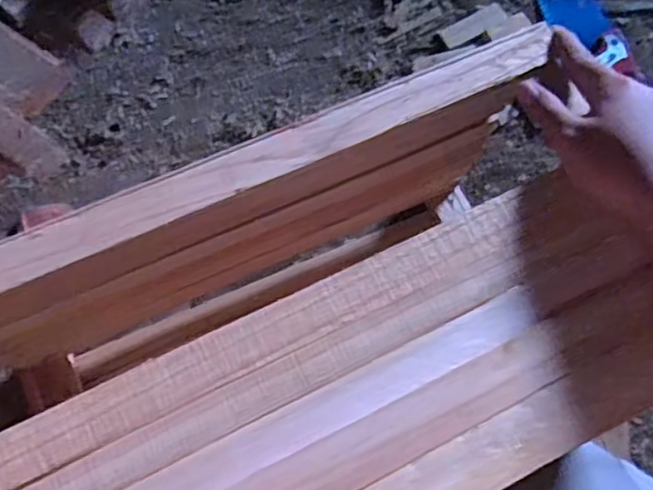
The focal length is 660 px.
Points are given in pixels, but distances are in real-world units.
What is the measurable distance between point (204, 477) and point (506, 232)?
0.807 ft

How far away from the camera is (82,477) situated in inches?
15.31

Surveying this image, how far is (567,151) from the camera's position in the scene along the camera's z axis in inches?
17.35

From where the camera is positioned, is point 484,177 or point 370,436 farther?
point 484,177

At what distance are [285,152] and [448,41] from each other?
0.51 meters

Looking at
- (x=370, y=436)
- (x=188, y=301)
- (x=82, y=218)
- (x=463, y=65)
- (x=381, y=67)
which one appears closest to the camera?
(x=370, y=436)

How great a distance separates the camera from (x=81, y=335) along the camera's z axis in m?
0.72

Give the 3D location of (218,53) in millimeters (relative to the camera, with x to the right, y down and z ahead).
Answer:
(-144, -254, 868)

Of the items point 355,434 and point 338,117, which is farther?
point 338,117

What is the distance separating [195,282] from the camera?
76.3cm

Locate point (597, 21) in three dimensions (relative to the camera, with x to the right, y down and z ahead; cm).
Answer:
(36.9, -30.5, 88.0)

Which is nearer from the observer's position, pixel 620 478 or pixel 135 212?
pixel 135 212

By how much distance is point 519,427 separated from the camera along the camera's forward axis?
40.1 centimetres

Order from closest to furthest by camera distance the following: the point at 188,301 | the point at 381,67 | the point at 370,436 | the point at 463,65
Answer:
the point at 370,436, the point at 463,65, the point at 188,301, the point at 381,67

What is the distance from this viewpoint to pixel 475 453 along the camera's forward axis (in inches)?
15.54

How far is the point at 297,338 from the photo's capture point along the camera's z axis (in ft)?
1.37

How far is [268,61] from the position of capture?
0.87 meters

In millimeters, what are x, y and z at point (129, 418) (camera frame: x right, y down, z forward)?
(-117, 103, 398)

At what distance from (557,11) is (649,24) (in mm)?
124

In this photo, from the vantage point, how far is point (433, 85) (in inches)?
19.09

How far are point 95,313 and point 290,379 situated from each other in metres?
0.38

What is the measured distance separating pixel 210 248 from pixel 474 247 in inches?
15.31

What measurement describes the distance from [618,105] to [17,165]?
1.297 feet
